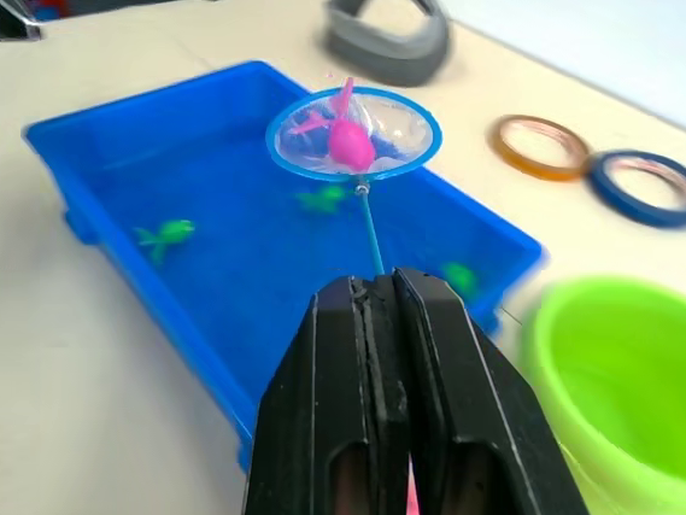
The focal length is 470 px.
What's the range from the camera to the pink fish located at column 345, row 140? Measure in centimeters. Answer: ~20.4 cm
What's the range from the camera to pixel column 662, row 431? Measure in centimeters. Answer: ~25.2 cm
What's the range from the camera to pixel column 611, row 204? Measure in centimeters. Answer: ~43.1 cm
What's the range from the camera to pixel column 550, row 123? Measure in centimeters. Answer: ~51.0 cm
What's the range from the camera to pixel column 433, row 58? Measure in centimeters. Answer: ~54.8 cm
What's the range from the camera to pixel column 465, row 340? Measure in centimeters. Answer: ~6.6 cm
